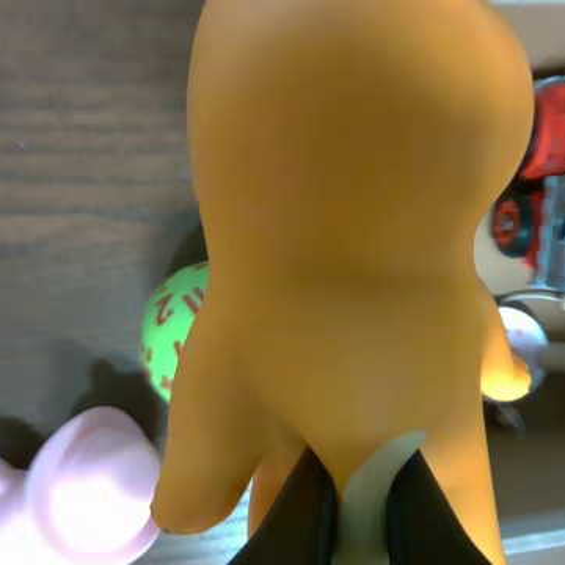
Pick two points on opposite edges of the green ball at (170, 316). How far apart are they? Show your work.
True span ≈ 4.7 cm
Opposite edges: (149, 380), (187, 267)
Span in pixels = √((187 − 149)² + (380 − 267)²) = 119 px
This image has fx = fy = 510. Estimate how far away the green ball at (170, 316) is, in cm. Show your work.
Depth = focal length × true span / span in pixels = 510 × 4.7 / 119 = 20.1 cm
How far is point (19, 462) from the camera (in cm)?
24.6
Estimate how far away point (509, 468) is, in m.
0.231
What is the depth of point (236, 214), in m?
0.077
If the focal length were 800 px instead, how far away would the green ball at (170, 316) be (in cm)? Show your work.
Depth = focal length × true span / span in pixels = 800 × 4.7 / 119 = 31.6 cm
